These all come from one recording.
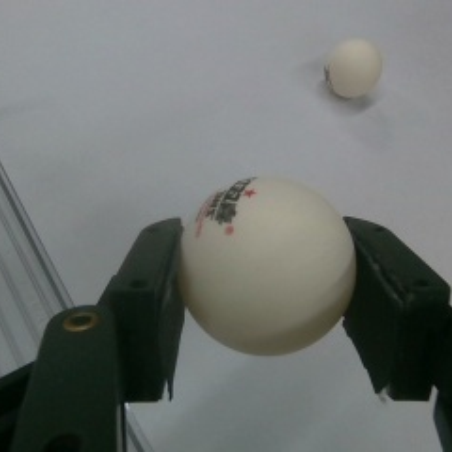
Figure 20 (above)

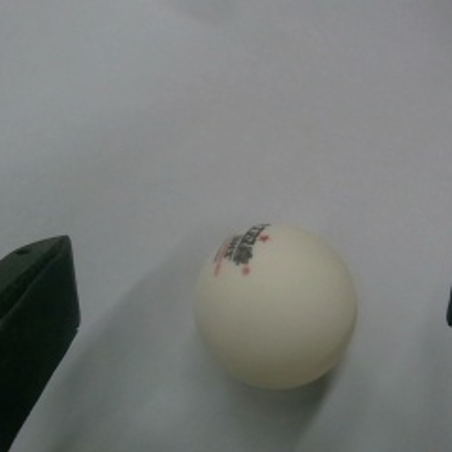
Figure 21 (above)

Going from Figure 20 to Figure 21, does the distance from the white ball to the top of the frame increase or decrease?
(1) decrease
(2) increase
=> (2) increase
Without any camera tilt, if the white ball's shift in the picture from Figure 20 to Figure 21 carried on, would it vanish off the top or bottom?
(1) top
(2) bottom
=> (2) bottom
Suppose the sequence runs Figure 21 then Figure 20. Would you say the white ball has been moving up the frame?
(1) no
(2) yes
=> (2) yes
